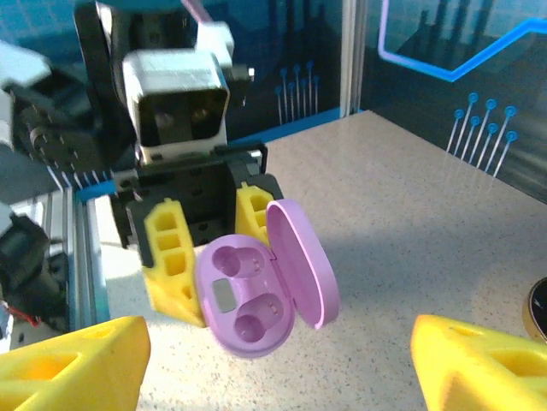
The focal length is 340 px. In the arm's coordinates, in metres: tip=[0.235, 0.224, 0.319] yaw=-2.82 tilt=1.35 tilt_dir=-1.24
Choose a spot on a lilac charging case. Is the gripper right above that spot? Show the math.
Lilac charging case: pixel (253, 286)
Where the gripper would land: below the picture
Gap right in the picture ~ -0.015 m
Gap up in the picture ~ 0.048 m
Picture right, in the arm's axes = (cos(yaw), sin(yaw)) = (cos(-2.82), sin(-2.82)) = (-0.949, -0.316)
Picture up, in the arm's axes = (-sin(yaw), cos(yaw)) = (0.316, -0.949)
Move = gap right * picture right + gap up * picture up = -0.015 * (-0.949, -0.316) + 0.048 * (0.316, -0.949) = (0.029, -0.041) m
Target = tip + move = (0.235, 0.224) + (0.029, -0.041) = (0.264, 0.183) m
Length of the move = sqrt(0.029**2 + (-0.041)**2) = 0.050 m
Lined up (within 0.02 m)? 0.050 >= 0.02, so no
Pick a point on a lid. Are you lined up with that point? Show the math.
Lid: pixel (318, 291)
Where the gripper would land: below the picture
Gap right in the picture ~ 0.015 m
Gap up in the picture ~ 0.037 m
Picture right, in the arm's axes = (cos(yaw), sin(yaw)) = (cos(-2.82), sin(-2.82)) = (-0.949, -0.316)
Picture up, in the arm's axes = (-sin(yaw), cos(yaw)) = (0.316, -0.949)
Move = gap right * picture right + gap up * picture up = 0.015 * (-0.949, -0.316) + 0.037 * (0.316, -0.949) = (-0.003, -0.040) m
Target = tip + move = (0.235, 0.224) + (-0.003, -0.040) = (0.232, 0.184) m
Length of the move = sqrt((-0.003)**2 + (-0.040)**2) = 0.040 m
Lined up (within 0.02 m)? 0.040 >= 0.02, so no
